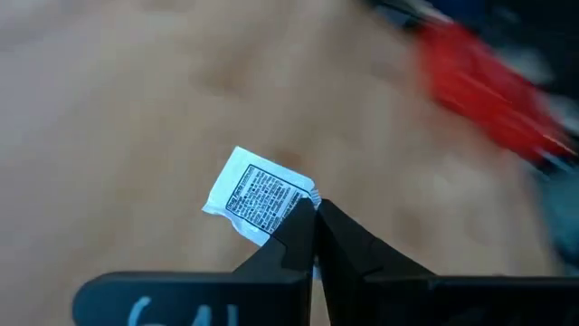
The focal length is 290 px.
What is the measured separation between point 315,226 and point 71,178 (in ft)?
0.492

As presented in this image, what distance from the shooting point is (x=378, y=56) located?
396mm

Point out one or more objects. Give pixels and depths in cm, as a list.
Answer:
- packet [258, 196]: 11.0 cm

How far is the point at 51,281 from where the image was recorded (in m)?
0.138

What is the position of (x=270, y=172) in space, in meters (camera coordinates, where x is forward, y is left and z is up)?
(0.113, 0.008, -0.002)

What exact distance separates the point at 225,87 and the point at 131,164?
0.101 meters

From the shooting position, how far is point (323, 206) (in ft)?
0.326

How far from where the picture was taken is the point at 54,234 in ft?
0.481

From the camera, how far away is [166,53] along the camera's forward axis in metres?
0.230

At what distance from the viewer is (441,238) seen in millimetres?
284

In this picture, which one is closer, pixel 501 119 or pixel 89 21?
pixel 89 21

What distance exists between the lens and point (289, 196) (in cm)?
10.9

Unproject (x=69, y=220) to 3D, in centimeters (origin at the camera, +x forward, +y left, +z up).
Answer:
(15.2, 11.7, -2.8)

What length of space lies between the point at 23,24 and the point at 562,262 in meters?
0.592

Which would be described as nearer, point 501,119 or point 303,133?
point 303,133

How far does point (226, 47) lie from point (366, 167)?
17.1cm

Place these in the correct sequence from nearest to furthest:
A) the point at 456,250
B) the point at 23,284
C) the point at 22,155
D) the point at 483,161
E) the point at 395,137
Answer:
1. the point at 23,284
2. the point at 22,155
3. the point at 456,250
4. the point at 395,137
5. the point at 483,161

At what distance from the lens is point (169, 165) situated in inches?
7.50
